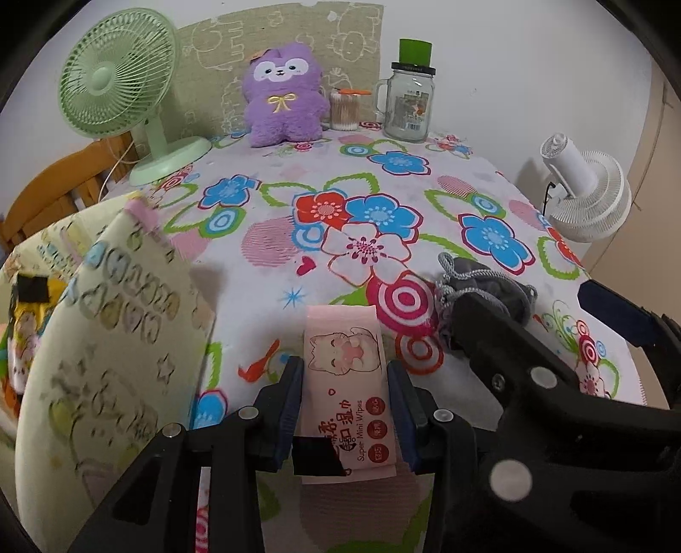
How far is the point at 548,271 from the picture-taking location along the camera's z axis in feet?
0.626

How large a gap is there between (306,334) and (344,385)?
34 mm

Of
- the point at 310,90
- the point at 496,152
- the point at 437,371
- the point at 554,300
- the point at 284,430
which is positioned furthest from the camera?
the point at 496,152

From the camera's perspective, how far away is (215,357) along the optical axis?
0.459 ft

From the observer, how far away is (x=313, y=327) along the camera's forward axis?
13.5 centimetres

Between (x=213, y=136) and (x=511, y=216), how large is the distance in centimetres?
56.2

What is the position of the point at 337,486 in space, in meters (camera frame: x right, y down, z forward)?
(-0.002, 0.089, 0.100)

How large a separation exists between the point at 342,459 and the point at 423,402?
0.041m

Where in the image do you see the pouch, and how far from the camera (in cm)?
[485,285], 12.7 cm

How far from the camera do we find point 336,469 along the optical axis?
8.9 centimetres

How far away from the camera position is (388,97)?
13.10 inches

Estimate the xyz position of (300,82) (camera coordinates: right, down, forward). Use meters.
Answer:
(-0.067, -0.338, 0.305)

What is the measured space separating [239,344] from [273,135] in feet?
1.127

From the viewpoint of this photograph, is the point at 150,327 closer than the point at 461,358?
Yes

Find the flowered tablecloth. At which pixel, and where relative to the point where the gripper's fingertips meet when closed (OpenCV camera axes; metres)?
(273,221), offset (-0.062, -0.102, 0.090)

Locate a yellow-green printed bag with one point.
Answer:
[111,340]

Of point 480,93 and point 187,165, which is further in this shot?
point 480,93

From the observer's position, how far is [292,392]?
9.6 centimetres

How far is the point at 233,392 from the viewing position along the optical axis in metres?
0.127

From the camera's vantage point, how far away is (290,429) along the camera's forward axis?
0.082 metres
